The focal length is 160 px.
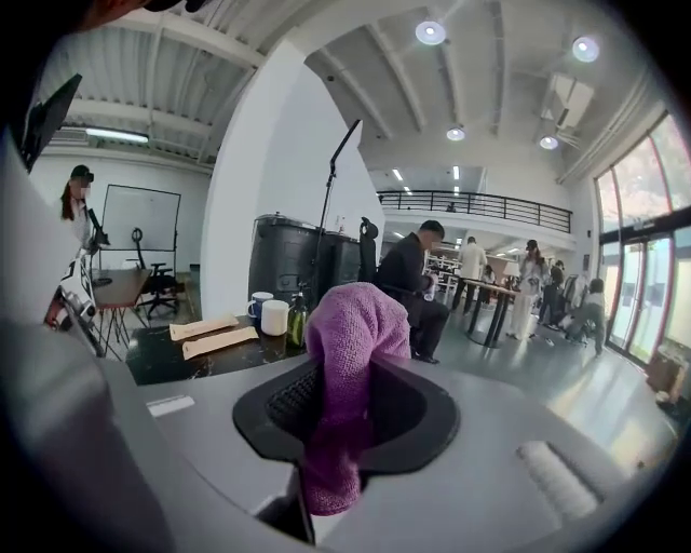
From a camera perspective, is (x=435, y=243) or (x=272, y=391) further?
(x=435, y=243)

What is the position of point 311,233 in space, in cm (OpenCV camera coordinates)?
(-30.9, -33.4, 135.2)

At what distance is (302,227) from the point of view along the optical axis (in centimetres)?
123.6

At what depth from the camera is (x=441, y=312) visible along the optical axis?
122.8 cm

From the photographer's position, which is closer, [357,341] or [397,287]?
[357,341]

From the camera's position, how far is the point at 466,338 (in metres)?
1.843

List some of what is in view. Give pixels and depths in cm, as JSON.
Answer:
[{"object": "cloth", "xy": [351, 325], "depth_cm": 9.5}]

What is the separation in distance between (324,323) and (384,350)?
47 mm

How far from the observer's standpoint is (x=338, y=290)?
0.109 metres

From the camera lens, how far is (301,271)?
135.1cm

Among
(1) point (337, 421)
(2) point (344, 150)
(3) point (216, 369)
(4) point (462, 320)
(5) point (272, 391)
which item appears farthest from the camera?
(4) point (462, 320)

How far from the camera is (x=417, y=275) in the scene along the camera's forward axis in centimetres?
107.3

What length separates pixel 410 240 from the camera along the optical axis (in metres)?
1.210

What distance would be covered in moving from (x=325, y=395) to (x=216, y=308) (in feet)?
3.174

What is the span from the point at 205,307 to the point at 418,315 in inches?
54.41

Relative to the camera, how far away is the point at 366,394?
8.7 cm

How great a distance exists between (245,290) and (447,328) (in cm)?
252.1

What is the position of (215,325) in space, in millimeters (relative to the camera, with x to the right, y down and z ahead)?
(-407, 162, 409)
